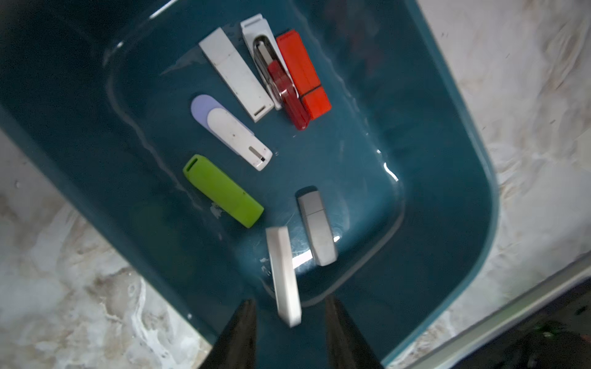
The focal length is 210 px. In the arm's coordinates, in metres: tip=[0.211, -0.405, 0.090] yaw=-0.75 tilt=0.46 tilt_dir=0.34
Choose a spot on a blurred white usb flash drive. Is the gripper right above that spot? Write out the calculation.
Blurred white usb flash drive: at (284, 275)
Where the gripper would land: (281, 277)
Error right in the image ≈ 0.001 m
Error up in the image ≈ 0.001 m
Image right, in the arm's axes = (cos(yaw), sin(yaw)) = (cos(-0.75), sin(-0.75)) = (0.732, -0.682)
Image up, in the arm's axes = (-sin(yaw), cos(yaw)) = (0.682, 0.732)
Move = error right · image right + error up · image up = 0.001 · (0.732, -0.682) + 0.001 · (0.682, 0.732) = (0.001, 0.000) m
Target = tip + move = (0.211, -0.405) + (0.001, 0.000) = (0.212, -0.405) m
Length of the move = √(0.001² + 0.000²) = 0.001 m
Lined up (within 0.02 m)? 0.001 < 0.02, so yes
